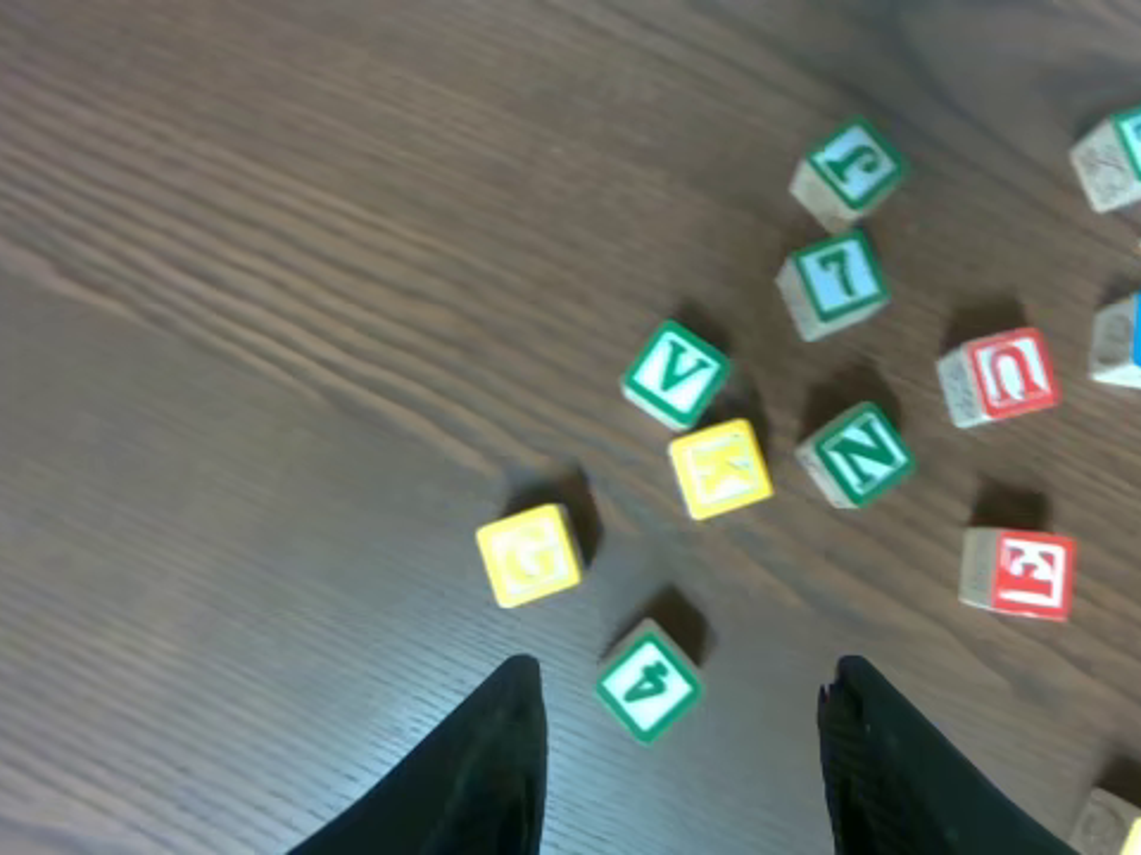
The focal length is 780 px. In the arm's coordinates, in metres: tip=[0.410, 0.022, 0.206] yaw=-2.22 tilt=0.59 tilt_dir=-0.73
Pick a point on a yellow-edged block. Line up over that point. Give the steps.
Yellow-edged block: pixel (716, 454)
Where the gripper would land: (643, 584)
Gap right in the image ≈ 0.025 m
Gap up in the image ≈ 0.049 m
Image right, in the arm's axes = (cos(yaw), sin(yaw)) = (cos(-2.22), sin(-2.22)) = (-0.605, -0.797)
Image up, in the arm's axes = (-sin(yaw), cos(yaw)) = (0.797, -0.605)
Move = gap right * image right + gap up * image up = 0.025 * (-0.605, -0.797) + 0.049 * (0.797, -0.605) = (0.024, -0.050) m
Target = tip + move = (0.410, 0.022) + (0.024, -0.050) = (0.434, -0.028) m
Distance to move = sqrt(0.024^2 + (-0.050)^2) = 0.055 m
Lined up to begin with (within 0.02 m)? 0.055 >= 0.02, so no
